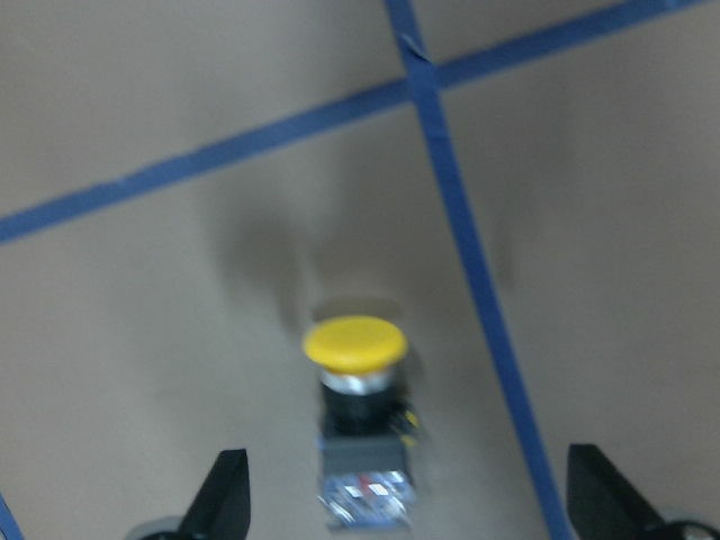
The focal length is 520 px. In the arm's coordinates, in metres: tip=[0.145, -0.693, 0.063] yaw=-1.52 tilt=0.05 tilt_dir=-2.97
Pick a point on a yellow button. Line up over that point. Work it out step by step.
Yellow button: pixel (351, 345)
Where the gripper would land: (395, 400)
Error right in the image: about -0.017 m
Error up in the image: about 0.024 m
Image right, in the arm's axes = (cos(yaw), sin(yaw)) = (cos(-1.52), sin(-1.52)) = (0.051, -0.999)
Image up, in the arm's axes = (-sin(yaw), cos(yaw)) = (0.999, 0.051)
Move = error right * image right + error up * image up = -0.017 * (0.051, -0.999) + 0.024 * (0.999, 0.051) = (0.023, 0.018) m
Goal = tip + move = (0.145, -0.693) + (0.023, 0.018) = (0.168, -0.675) m
Distance to move = sqrt(0.023^2 + 0.018^2) = 0.029 m
Lined up already (within 0.02 m)? 0.029 >= 0.02, so no
